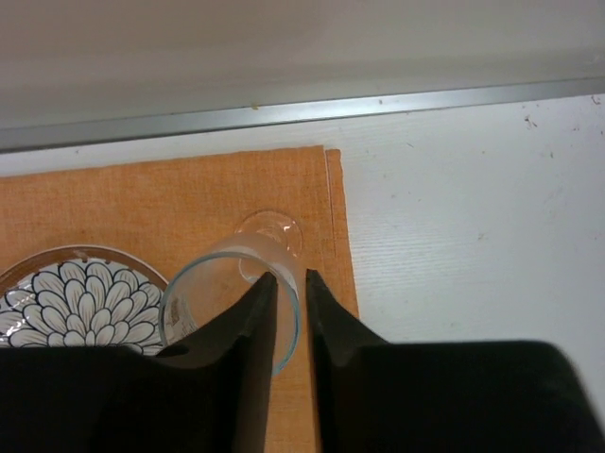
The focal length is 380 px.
Estimate how far from the lens the point at (373, 198) is. (in cm) Use a full sentence.

The camera's distance to the point at (373, 198) comes out to 37.6 centimetres.

Taking 20 centimetres as the threshold, is the point at (485, 121) beyond it from the camera? True or false?

True

What distance separates the point at (250, 324) from the camera? (in cm) Use a full sentence.

The point at (250, 324) has a depth from the camera of 9.0 centimetres.

For this image, determine the depth of the point at (523, 78). (in cm) Use a full sentence.

The range from the camera to the point at (523, 78) is 39.2 centimetres.

If you stretched a string from the point at (8, 296) straight to the point at (373, 198), how long would it be? (in cm) Use a full sentence.

As the crow flies, the point at (8, 296) to the point at (373, 198) is 34.1 centimetres.

the point at (543, 145) vs the point at (8, 296), which is further away
Use a full sentence.

Between the point at (543, 145) and the point at (8, 296), the one lying at greater depth is the point at (543, 145).

